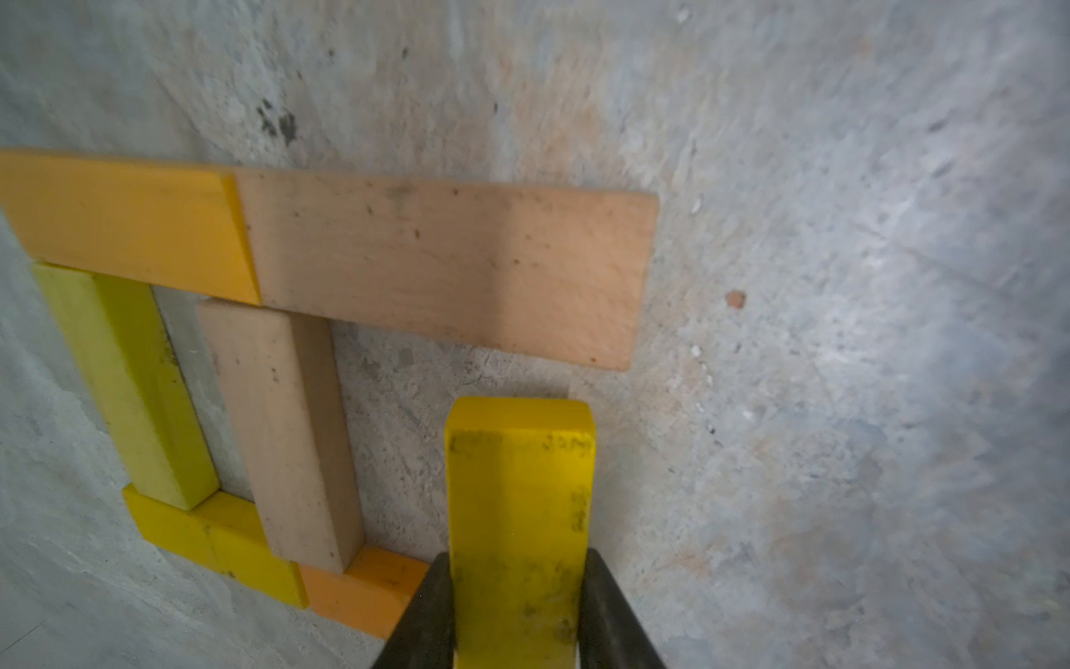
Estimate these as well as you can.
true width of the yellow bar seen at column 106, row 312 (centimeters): 3.2
